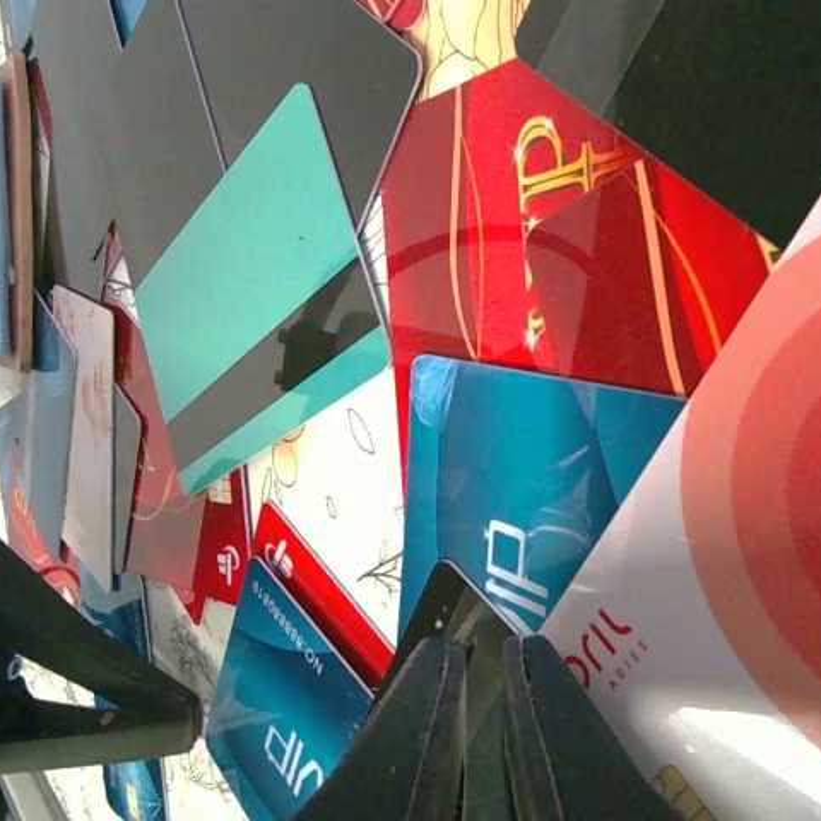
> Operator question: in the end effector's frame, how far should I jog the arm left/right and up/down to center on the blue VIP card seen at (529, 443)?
right 0.4 cm / up 2.6 cm
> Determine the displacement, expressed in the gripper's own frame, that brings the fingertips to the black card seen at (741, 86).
right 2.4 cm / up 7.0 cm / forward 1.1 cm
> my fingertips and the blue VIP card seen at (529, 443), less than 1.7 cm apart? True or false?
false
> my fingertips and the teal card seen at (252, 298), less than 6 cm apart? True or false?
false
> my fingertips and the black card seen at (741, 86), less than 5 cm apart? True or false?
false
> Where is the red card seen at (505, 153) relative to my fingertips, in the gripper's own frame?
right 0.1 cm / up 6.1 cm / forward 3.2 cm
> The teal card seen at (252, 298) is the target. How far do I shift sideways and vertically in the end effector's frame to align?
left 4.9 cm / up 3.0 cm
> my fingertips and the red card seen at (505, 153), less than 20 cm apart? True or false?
true
